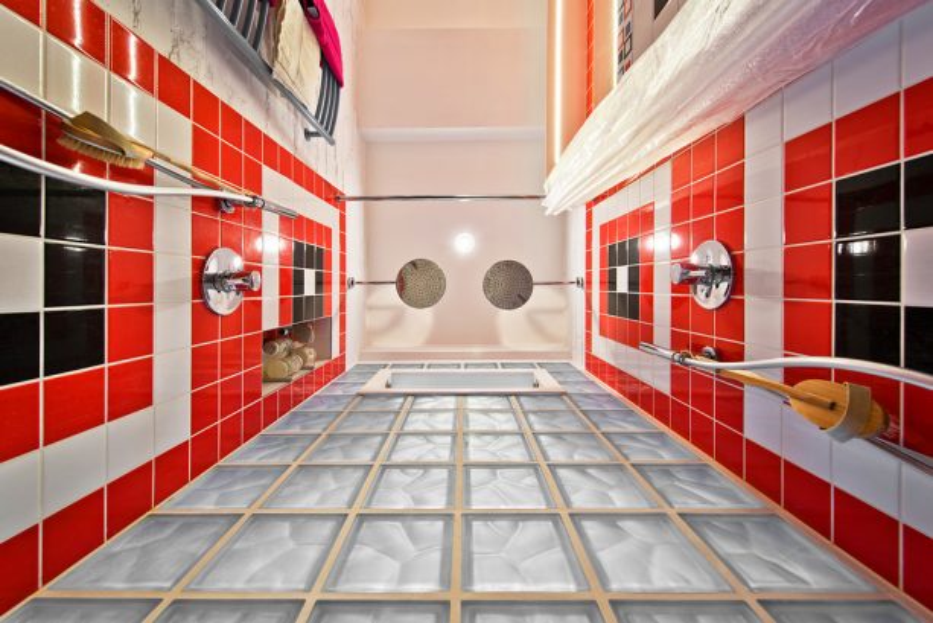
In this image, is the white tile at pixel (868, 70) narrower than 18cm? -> Yes
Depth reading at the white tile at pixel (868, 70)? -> About 57.1cm
